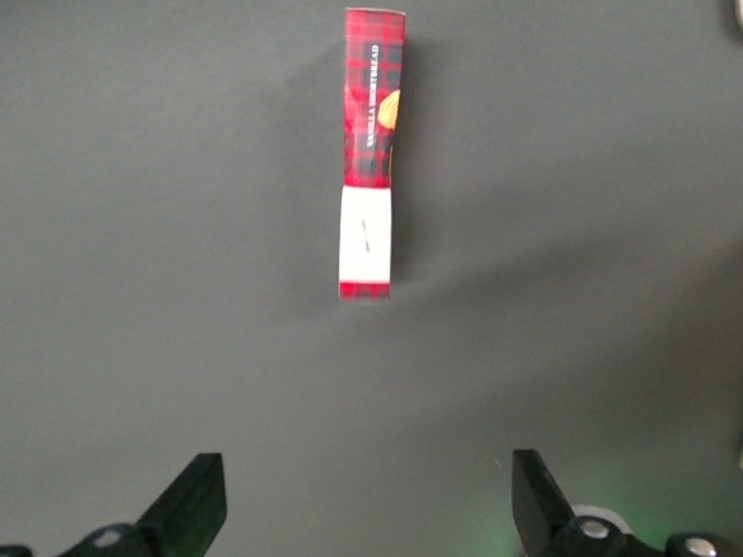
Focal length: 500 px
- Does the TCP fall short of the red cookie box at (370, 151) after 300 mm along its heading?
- no
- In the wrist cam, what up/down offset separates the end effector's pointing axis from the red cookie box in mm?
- 124 mm up.
